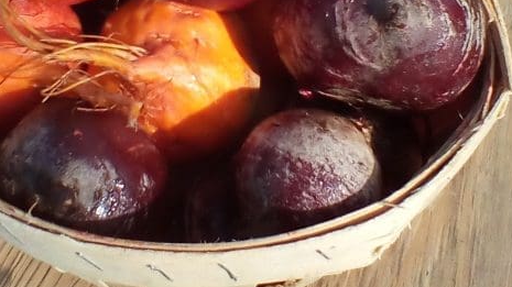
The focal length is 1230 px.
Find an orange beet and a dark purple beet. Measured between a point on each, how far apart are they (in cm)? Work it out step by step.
Orange beet: at (183, 73), depth ≈ 58.3 cm
Dark purple beet: at (382, 30), depth ≈ 56.2 cm
Difference across the image ≈ 9.4 cm
Depth difference = 58.3 − 56.2 = 2.1 cm
Straight-line distance = √(difference across the image² + depth difference²) = √(9.4² + 2.1²) = 9.6 cm
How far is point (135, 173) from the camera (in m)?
0.558
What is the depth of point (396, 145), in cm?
59.7
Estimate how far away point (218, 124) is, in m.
0.596
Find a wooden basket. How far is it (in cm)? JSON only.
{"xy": [200, 263], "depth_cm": 52.2}
